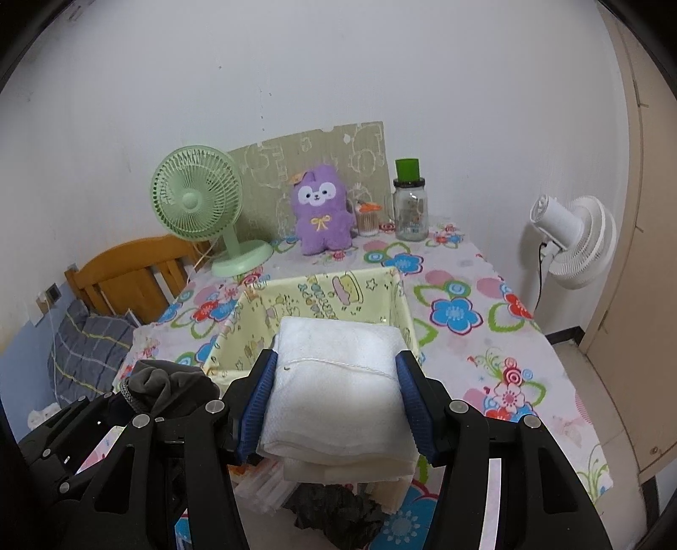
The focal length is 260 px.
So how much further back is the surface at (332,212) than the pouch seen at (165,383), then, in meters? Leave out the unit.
0.48
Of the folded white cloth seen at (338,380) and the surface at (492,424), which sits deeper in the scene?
folded white cloth seen at (338,380)
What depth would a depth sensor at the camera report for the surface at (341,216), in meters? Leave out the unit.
0.59
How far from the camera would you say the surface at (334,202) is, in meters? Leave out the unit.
0.59
